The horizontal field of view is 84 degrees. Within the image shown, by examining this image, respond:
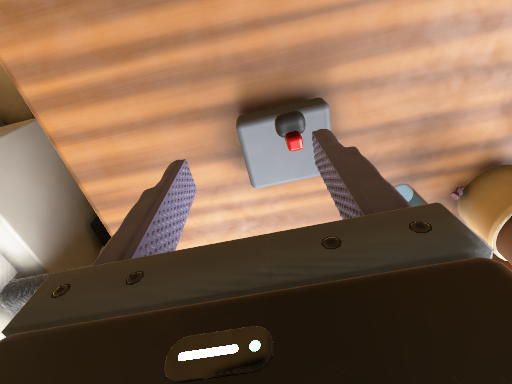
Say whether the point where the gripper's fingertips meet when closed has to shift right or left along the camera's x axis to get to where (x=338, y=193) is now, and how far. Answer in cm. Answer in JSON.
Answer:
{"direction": "right", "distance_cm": 4.0}

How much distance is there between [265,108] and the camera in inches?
15.24

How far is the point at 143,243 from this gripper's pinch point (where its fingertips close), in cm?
9.3

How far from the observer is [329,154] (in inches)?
5.50

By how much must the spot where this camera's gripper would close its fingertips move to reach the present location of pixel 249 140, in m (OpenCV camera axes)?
(-0.005, -0.047, 0.179)

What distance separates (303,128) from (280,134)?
0.021 metres

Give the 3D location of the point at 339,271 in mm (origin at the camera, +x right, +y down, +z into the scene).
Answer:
(18, 17, 60)

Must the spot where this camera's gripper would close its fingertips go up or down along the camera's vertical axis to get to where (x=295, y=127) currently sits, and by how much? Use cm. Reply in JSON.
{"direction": "up", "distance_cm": 3.9}

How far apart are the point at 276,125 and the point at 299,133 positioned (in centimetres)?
2.2

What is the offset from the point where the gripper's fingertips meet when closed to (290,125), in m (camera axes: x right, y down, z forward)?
(0.034, -0.040, 0.070)

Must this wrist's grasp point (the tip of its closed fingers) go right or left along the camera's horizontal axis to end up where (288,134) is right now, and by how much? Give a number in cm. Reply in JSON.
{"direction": "right", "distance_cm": 3.2}

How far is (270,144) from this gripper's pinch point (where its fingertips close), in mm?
189

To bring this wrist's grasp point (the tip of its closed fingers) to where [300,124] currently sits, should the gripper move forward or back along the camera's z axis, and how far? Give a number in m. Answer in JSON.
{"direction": "forward", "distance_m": 0.070}

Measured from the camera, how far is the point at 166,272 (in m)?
0.072

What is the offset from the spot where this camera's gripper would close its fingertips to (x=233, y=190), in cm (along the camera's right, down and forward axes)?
(-3.3, 1.7, 26.8)

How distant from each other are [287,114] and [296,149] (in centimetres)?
3.3

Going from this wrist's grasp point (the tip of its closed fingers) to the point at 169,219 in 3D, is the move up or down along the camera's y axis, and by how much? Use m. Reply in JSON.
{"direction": "down", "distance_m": 0.033}

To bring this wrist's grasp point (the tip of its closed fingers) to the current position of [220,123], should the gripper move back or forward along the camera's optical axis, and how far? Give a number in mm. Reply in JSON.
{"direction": "forward", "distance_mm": 211}

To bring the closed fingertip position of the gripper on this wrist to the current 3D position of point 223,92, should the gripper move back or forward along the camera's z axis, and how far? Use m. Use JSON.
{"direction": "forward", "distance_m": 0.190}

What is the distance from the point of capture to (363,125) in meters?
0.405
